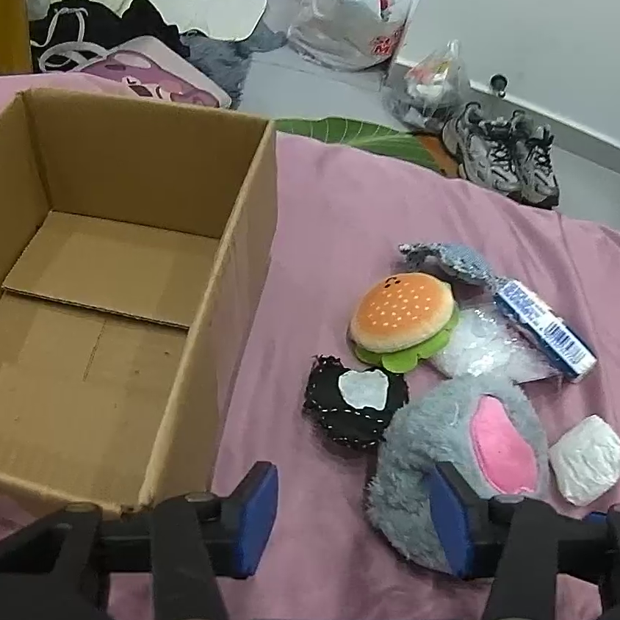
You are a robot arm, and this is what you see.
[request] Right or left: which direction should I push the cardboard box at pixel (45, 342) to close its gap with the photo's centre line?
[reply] right
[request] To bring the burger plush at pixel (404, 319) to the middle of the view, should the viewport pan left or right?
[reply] right
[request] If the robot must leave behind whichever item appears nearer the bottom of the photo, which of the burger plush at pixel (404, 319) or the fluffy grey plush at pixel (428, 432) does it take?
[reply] the burger plush
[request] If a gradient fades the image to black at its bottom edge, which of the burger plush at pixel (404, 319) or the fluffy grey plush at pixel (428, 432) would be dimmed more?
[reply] the fluffy grey plush
